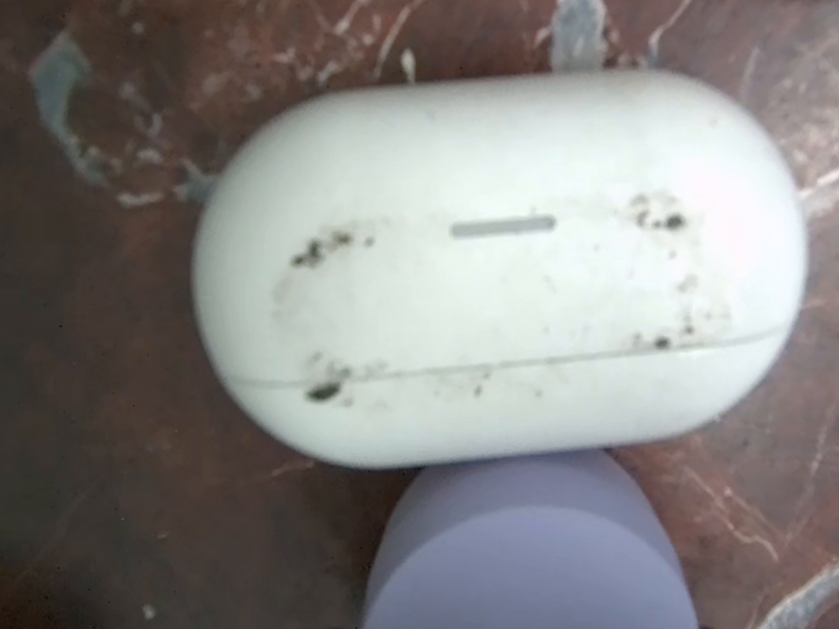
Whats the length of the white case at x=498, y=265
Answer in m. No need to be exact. 0.06 m.
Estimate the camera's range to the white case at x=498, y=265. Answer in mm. 68 mm.
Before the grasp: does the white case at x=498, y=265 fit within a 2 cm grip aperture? No.
